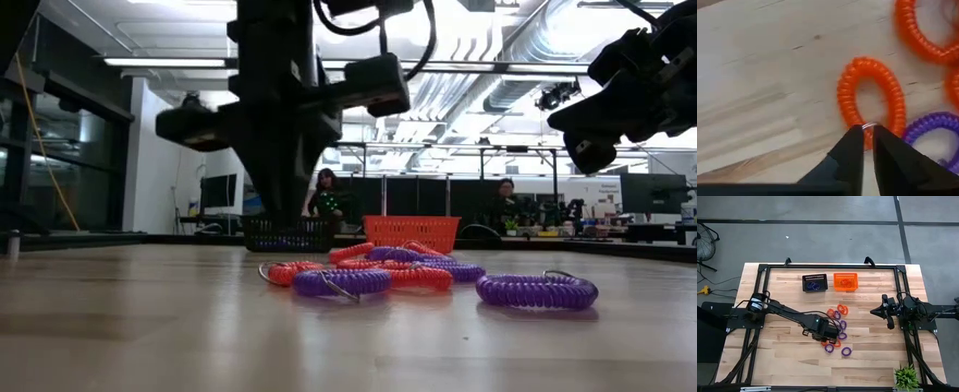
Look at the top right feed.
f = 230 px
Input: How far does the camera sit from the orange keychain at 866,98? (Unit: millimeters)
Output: 134 millimeters.
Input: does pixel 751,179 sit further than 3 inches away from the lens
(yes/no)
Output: Yes.
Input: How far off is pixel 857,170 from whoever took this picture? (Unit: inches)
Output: 2.6 inches.
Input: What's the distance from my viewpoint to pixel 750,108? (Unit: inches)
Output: 5.3 inches.
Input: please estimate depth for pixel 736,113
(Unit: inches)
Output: 5.3 inches.
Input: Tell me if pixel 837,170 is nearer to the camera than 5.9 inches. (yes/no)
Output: Yes.
